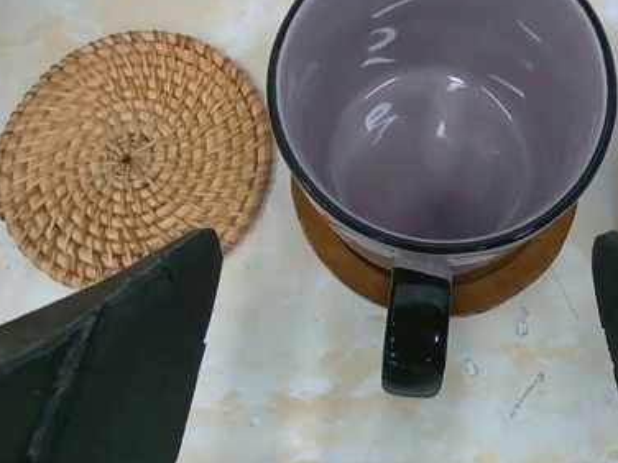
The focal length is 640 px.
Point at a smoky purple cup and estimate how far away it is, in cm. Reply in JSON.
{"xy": [444, 82], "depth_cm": 24.0}
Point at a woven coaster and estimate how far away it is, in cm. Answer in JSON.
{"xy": [137, 146], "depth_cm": 24.9}
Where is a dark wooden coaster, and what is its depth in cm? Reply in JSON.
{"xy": [484, 288], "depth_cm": 23.1}
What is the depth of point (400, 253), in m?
0.15
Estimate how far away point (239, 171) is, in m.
0.25
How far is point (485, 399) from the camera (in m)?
0.23
